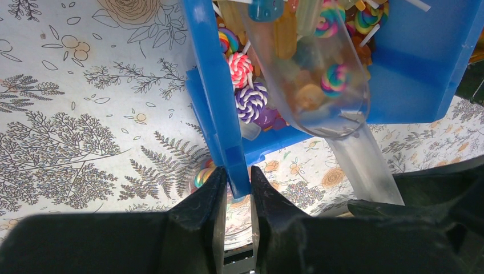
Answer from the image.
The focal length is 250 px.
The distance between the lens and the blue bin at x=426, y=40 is 150 mm.
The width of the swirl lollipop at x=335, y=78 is 15 mm.
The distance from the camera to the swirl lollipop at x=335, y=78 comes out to 147 mm.
